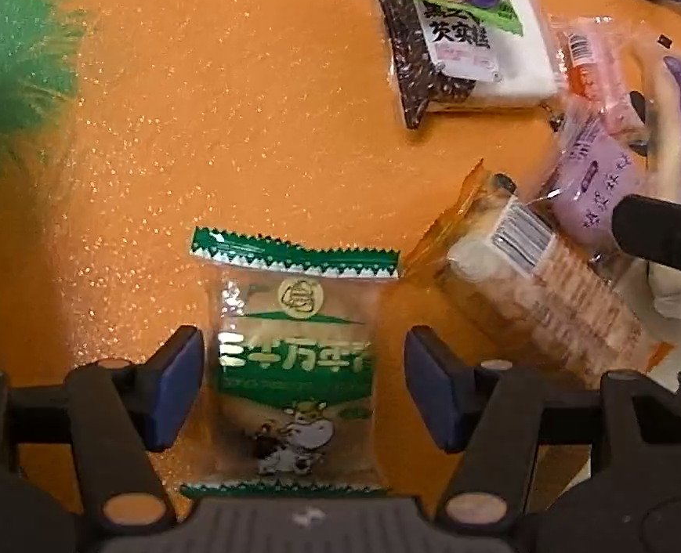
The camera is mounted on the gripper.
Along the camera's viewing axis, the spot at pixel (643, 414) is 0.089 m out.
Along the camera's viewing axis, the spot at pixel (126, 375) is 0.107 m out.
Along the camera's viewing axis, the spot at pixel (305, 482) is 0.157 m out.
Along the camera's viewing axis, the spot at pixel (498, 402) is 0.093 m out.
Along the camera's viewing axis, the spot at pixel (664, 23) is 0.265 m out.
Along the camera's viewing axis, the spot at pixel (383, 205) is 0.206 m out.
